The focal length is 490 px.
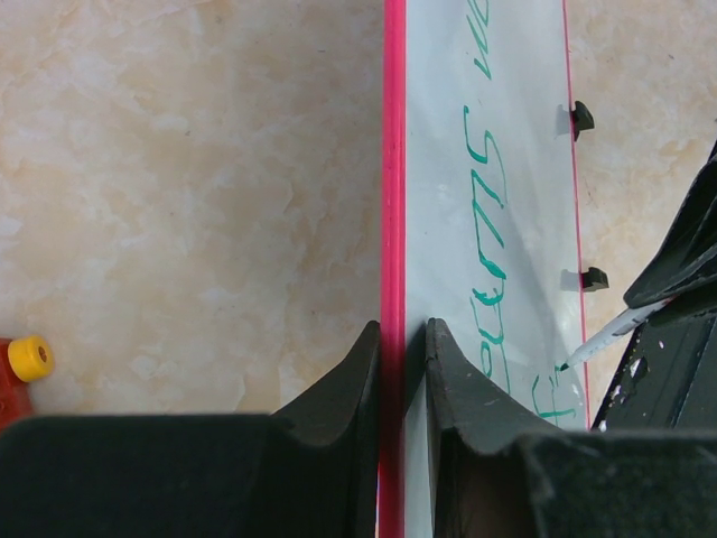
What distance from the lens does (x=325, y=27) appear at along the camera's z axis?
1.350 feet

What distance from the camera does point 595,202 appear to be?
1.394ft

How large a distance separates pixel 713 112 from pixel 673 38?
0.09 meters

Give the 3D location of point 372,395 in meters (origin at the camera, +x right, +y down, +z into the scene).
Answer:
(0.003, 0.026, 0.101)

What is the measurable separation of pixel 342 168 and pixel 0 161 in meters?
0.23

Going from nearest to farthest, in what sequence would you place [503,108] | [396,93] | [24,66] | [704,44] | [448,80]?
[396,93]
[448,80]
[503,108]
[24,66]
[704,44]

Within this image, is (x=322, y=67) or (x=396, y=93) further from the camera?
(x=322, y=67)

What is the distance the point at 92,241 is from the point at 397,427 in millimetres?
306

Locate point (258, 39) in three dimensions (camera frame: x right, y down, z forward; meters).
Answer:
(-0.080, -0.185, 0.399)

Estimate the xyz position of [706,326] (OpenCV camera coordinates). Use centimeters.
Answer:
(32.2, 5.3, 41.5)

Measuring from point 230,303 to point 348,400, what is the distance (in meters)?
0.28

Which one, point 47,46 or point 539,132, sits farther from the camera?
point 47,46

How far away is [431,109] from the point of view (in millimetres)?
163

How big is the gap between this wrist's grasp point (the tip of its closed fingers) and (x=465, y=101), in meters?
0.10

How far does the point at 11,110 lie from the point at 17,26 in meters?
0.07

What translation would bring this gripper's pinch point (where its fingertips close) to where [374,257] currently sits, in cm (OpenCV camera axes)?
(-0.1, -2.9, 23.3)

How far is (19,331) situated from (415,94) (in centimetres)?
31.4

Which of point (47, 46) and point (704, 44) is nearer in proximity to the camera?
point (47, 46)

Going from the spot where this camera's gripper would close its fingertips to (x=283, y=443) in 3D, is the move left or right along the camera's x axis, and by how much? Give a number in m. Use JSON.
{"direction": "left", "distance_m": 0.021}

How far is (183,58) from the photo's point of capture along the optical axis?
38.6cm

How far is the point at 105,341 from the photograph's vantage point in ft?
1.12

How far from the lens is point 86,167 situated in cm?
36.0

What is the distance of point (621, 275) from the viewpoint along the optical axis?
0.41m

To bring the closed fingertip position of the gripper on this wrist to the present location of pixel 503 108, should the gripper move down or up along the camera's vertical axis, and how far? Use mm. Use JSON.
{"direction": "up", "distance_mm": 101}

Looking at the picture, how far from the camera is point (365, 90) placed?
0.41 m

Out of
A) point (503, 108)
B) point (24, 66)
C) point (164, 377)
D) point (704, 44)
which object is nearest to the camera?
point (503, 108)

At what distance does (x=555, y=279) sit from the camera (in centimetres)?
30.3
